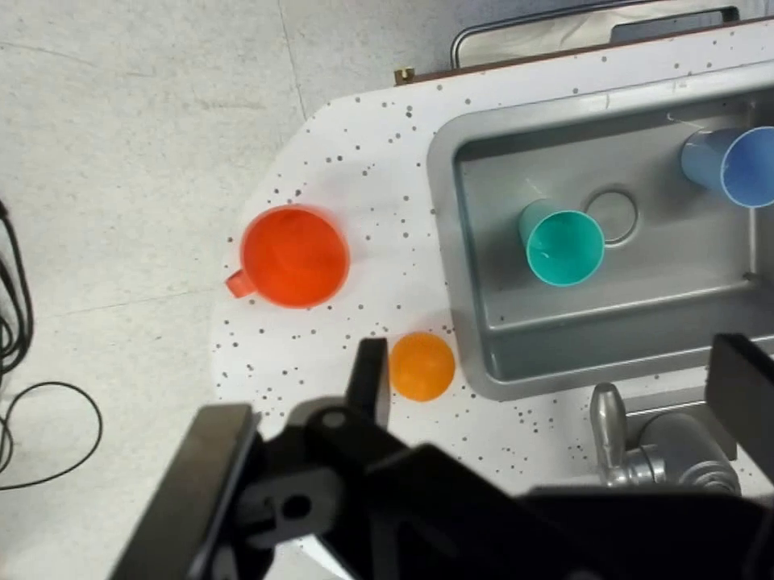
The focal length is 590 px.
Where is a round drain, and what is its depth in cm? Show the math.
Position in the image: (613, 216)
Opposite edges: (601, 193), (628, 235)
Size in pixels = √((628 - 601)² + (235 - 193)²) = 50 px
True size ≈ 3.6 cm
Depth = focal length × true size / size in pixels = 590 × 3.6 / 50 = 42.5 cm
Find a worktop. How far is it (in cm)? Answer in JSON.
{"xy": [388, 154], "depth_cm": 34.7}
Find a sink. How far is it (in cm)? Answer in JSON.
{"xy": [677, 258], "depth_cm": 42.6}
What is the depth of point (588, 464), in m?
0.398
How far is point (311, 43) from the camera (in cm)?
81.6
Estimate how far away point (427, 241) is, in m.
0.367
